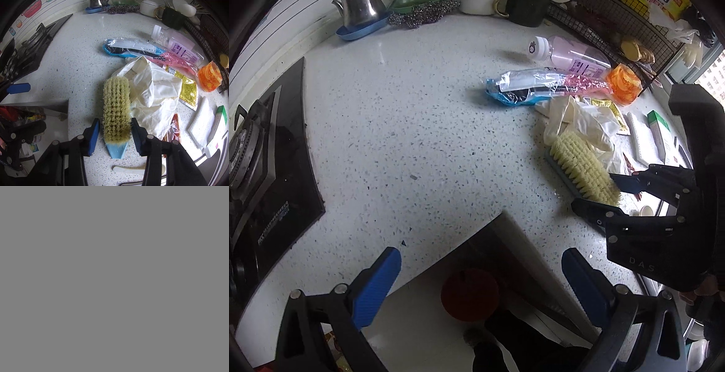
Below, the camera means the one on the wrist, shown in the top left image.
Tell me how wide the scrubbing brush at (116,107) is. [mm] About 34 millimeters
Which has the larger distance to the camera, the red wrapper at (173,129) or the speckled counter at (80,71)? The speckled counter
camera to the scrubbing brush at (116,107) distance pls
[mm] About 107 millimeters
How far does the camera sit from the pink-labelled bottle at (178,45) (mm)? About 123 millimeters
